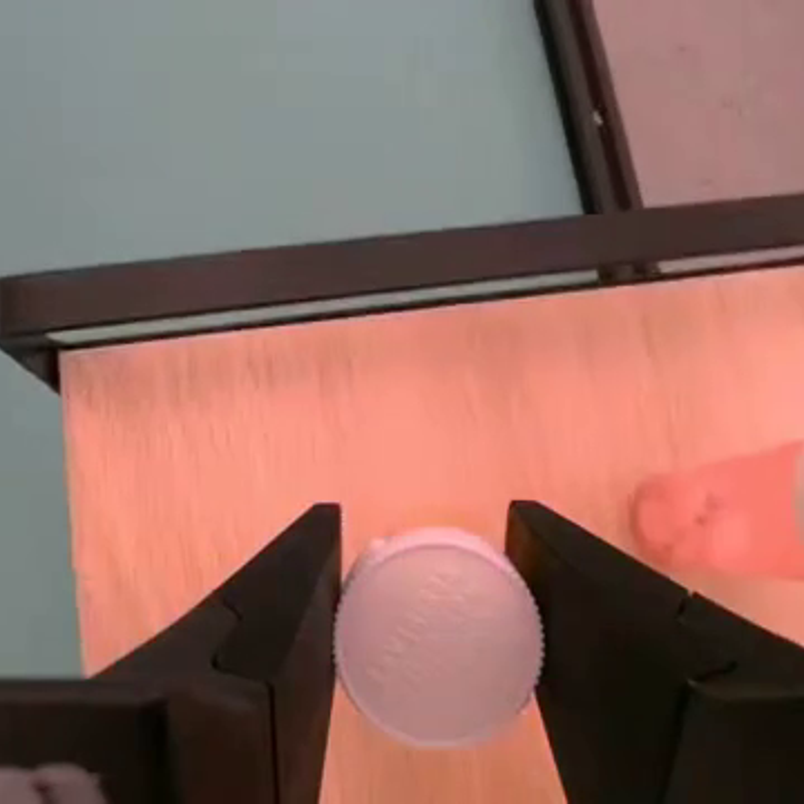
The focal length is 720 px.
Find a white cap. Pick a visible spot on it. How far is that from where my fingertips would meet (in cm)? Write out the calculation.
Where the fingertips would meet: at (421, 528), depth ≈ 10.9 cm
White cap: at (441, 626), depth ≈ 8.4 cm
Ahead = object depth − fingertip depth = 8.4 − 10.9 = -2.5 cm
Right of the fingertips ≈ 0.0 cm
Down from the fingertips ≈ 0.7 cm
Straight-line distance = √(ahead² + right² + down²) = √((-2.5)² + 0.0² + 0.7²) = 2.6 cm
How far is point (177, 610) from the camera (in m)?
0.146
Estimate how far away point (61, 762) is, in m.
0.036
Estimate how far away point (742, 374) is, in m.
0.166
